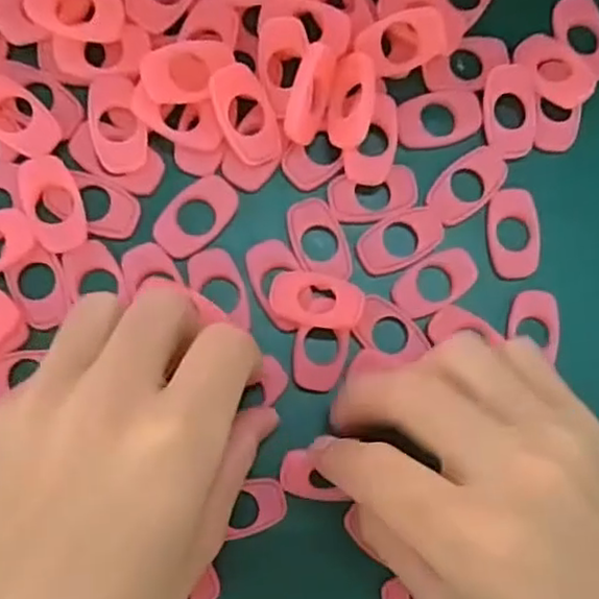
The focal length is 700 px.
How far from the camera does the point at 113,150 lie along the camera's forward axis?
256 millimetres

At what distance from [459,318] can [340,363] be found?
4.6cm

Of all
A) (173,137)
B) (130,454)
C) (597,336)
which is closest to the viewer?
(130,454)

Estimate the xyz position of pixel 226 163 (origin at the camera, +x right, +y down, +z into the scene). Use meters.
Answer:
(-0.024, -0.046, 0.259)

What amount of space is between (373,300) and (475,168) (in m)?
0.06

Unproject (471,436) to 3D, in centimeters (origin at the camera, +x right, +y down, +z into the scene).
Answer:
(4.7, 3.8, 18.5)

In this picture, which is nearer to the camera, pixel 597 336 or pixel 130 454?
pixel 130 454

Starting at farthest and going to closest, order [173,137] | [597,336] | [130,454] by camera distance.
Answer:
[597,336], [173,137], [130,454]

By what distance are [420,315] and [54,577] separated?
0.489 feet

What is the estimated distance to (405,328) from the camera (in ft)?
0.83

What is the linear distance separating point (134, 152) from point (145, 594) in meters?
0.15

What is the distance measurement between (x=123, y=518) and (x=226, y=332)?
2.41 inches

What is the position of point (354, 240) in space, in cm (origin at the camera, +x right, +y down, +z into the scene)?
(2.1, -2.0, 25.9)

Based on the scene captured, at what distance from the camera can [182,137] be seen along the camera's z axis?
0.26 metres

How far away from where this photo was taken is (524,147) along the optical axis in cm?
26.5

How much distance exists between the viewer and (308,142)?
0.26m

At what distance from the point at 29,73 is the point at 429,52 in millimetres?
140

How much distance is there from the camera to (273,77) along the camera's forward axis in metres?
0.26

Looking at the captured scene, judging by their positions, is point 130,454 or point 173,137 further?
point 173,137

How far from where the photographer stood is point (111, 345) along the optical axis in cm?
19.6

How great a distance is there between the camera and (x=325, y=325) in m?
0.24

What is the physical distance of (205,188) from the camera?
259 millimetres
